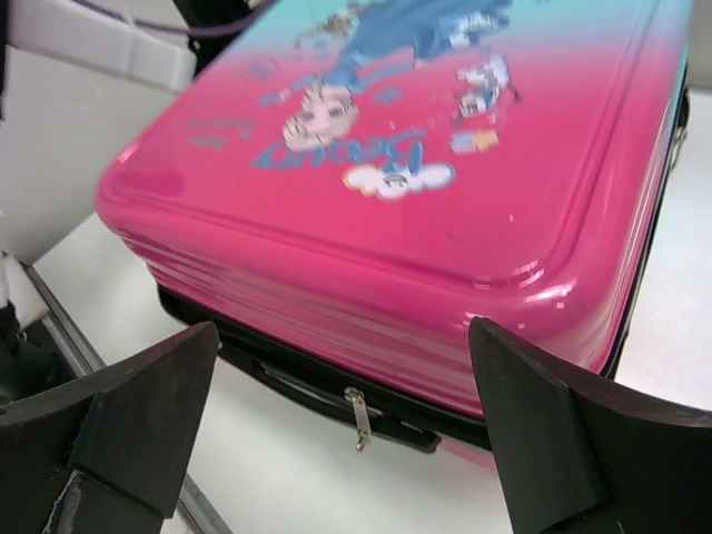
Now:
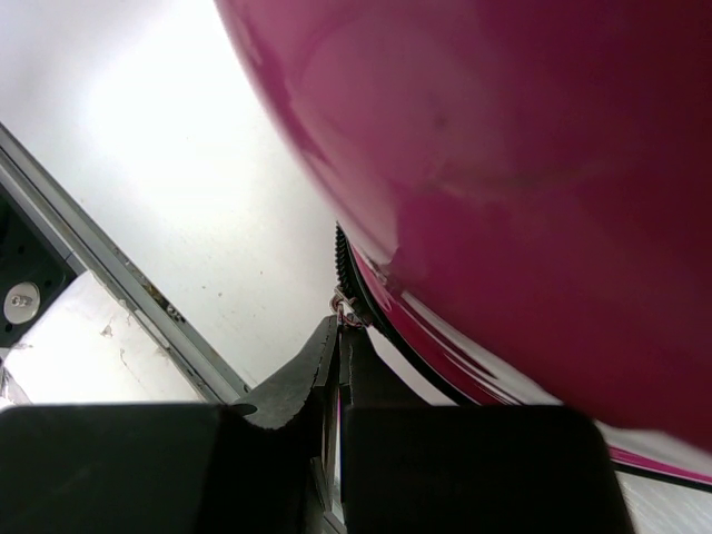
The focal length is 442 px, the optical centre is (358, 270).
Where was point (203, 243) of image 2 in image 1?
hidden
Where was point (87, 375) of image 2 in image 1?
hidden
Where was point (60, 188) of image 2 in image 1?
[89, 345]
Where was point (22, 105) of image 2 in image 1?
[77, 296]
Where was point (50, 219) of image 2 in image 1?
[79, 364]
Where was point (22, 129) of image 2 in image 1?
[74, 310]
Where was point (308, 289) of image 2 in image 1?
[218, 402]
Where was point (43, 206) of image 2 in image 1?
[77, 356]
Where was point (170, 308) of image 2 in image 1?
hidden
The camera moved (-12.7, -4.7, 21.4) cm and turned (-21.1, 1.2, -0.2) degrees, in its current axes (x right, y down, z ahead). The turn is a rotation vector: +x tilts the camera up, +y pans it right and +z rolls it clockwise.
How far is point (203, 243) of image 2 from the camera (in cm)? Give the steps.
Same point in image 1: hidden, so can't triangulate
Estimated depth ~ 28.9 cm
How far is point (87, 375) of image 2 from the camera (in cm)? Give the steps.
Same point in image 1: hidden, so can't triangulate
Estimated depth ~ 28.5 cm
